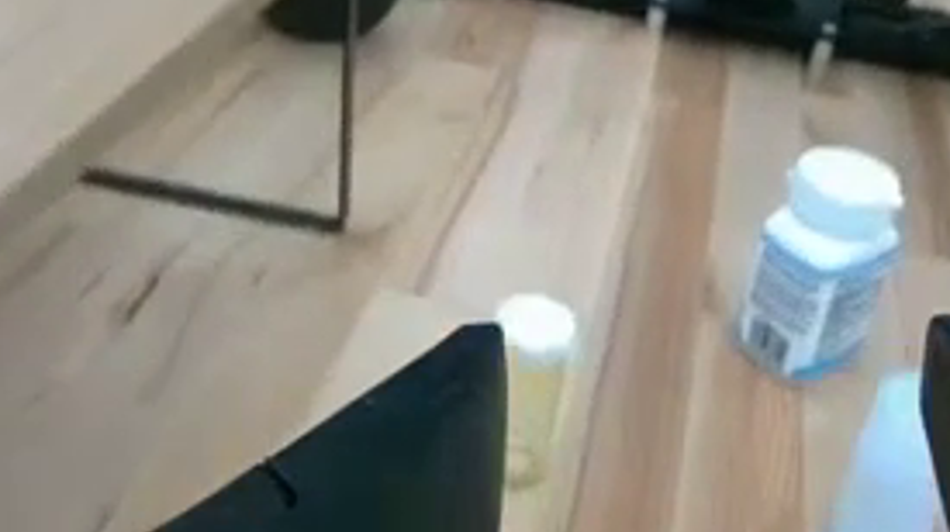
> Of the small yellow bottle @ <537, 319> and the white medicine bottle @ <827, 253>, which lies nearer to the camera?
small yellow bottle
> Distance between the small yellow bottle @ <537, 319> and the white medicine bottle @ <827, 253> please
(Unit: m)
0.121
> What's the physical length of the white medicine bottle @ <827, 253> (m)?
0.091
